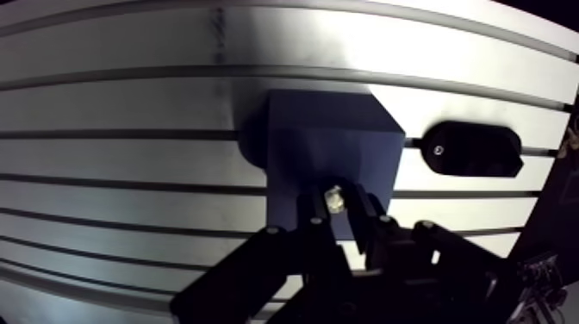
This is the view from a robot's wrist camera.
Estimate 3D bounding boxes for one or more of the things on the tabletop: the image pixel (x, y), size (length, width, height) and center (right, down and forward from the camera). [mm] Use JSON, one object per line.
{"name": "black plastic part", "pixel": [458, 148], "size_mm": [97, 38, 40], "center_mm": [153, -11, 233]}

